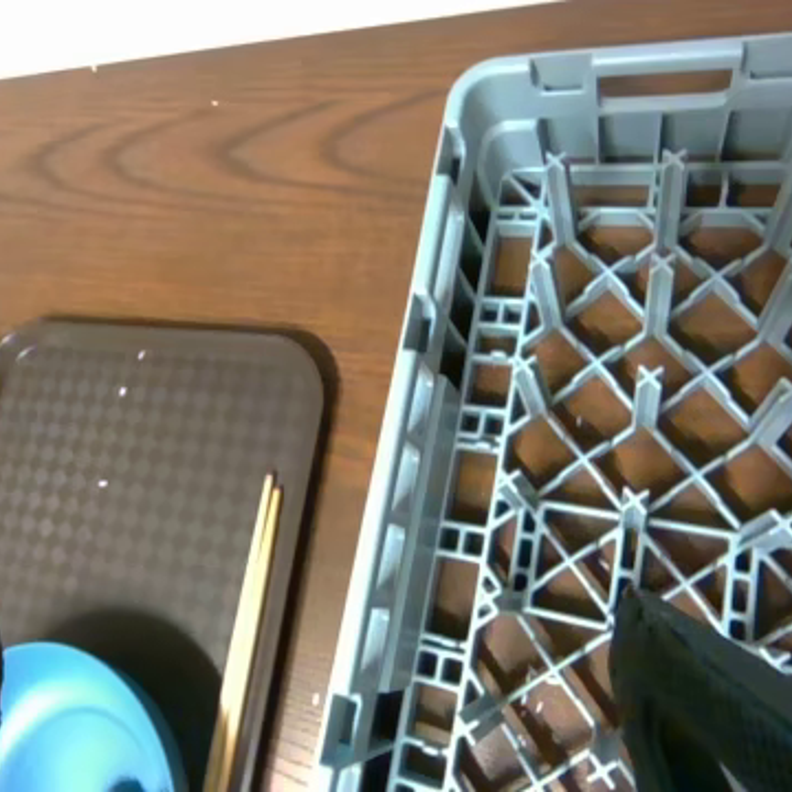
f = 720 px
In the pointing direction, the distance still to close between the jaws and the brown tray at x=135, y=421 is 15 inches.
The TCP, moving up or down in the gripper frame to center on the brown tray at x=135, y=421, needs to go 6 inches down.
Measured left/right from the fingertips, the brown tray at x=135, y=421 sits 5 inches left.
